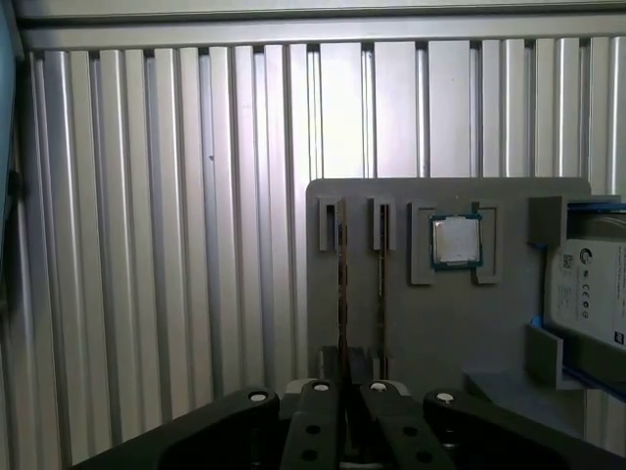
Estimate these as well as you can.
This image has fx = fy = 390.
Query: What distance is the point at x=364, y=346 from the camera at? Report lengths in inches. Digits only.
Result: 11.2
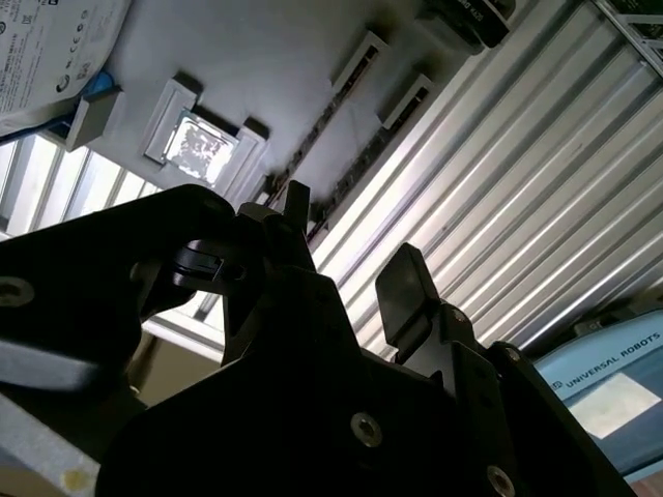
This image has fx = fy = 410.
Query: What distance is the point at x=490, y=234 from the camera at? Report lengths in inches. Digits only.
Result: 12.0
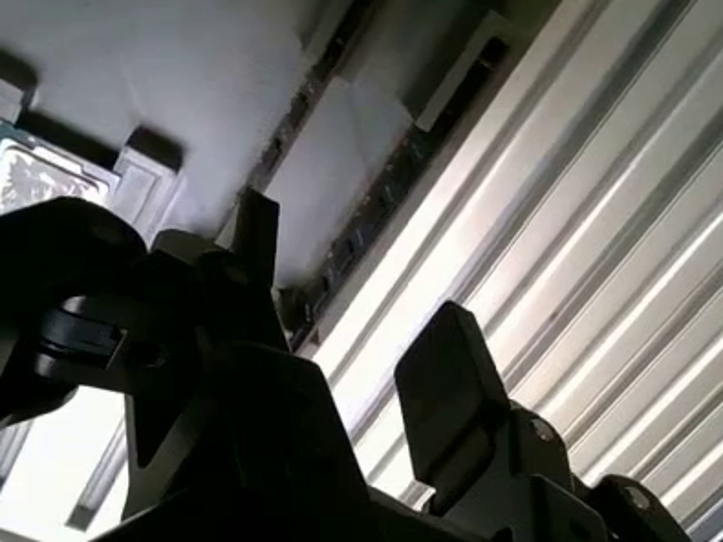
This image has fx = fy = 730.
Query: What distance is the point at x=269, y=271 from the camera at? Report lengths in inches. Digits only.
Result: 4.9
